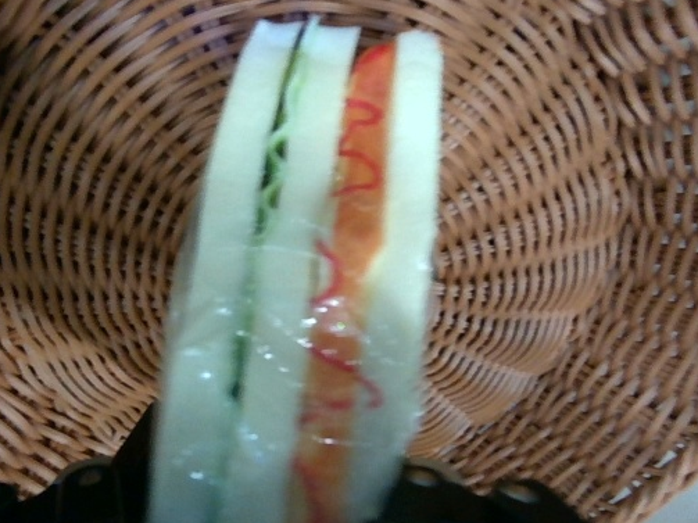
sensor-to-sandwich located at (276,498) distance (m): 0.102
the basket weave located at (13,186) depth estimate (m): 0.154
